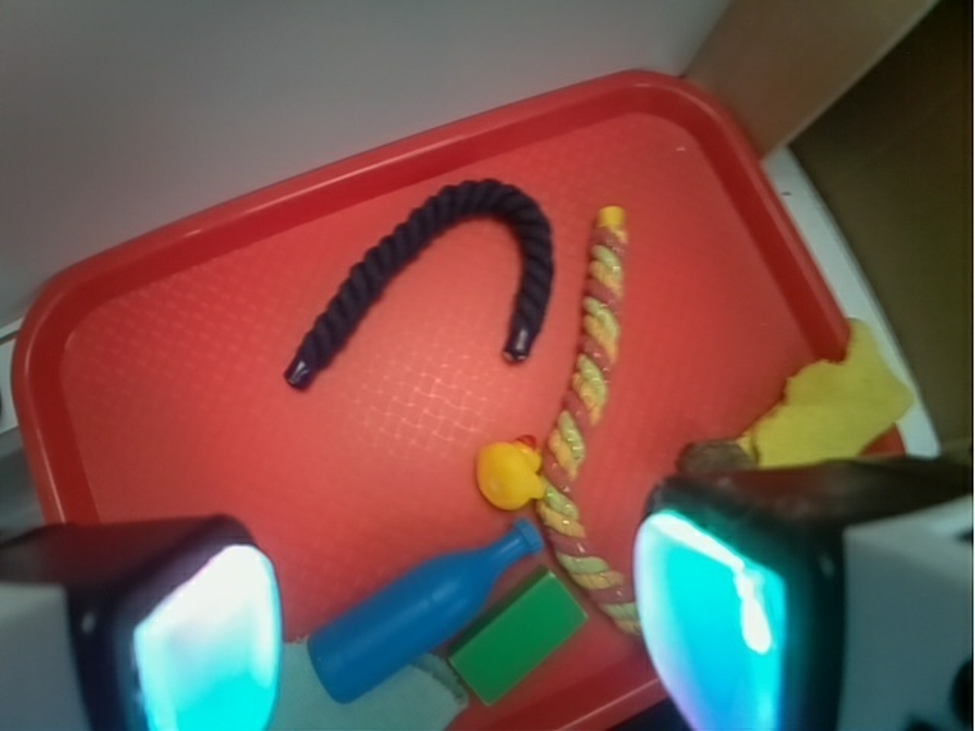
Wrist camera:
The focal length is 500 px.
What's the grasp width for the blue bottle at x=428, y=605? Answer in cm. 3.3 centimeters
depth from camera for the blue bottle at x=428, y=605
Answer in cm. 21.2 centimeters
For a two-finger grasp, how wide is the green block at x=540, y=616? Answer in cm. 3.2 centimeters
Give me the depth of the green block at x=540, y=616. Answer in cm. 22.7 centimeters
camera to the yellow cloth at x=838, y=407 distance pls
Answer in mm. 251 millimeters
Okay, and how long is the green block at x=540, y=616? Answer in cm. 6.1 centimeters
